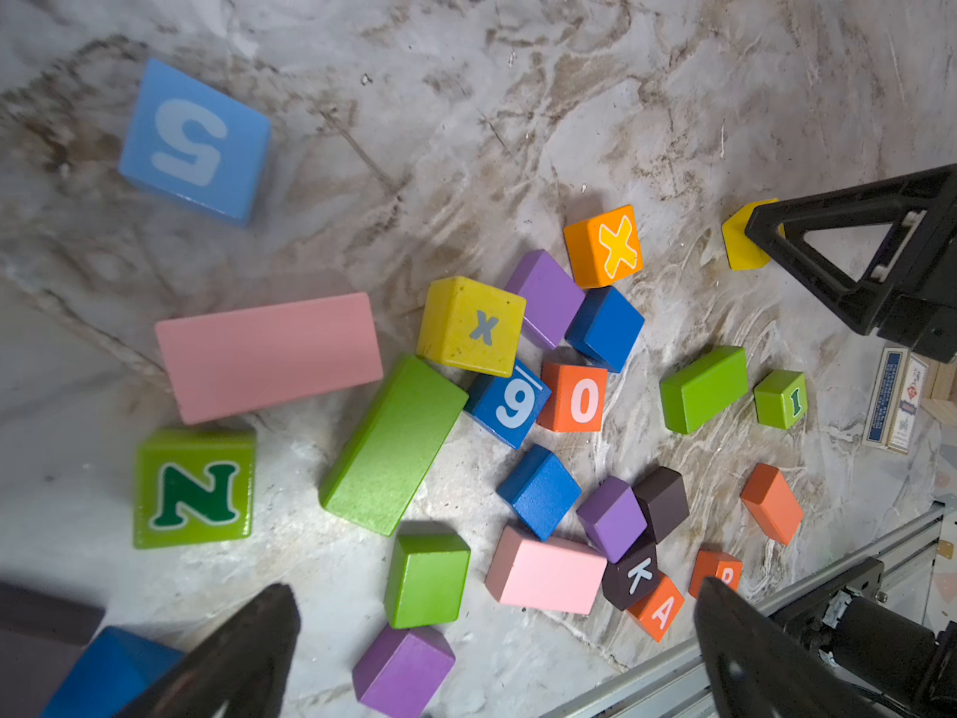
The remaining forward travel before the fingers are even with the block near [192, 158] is 6.4 centimeters.
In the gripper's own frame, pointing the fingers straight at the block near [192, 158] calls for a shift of 8.5 centimeters to the left and 8.7 centimeters up.
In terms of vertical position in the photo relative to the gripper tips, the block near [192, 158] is further up.
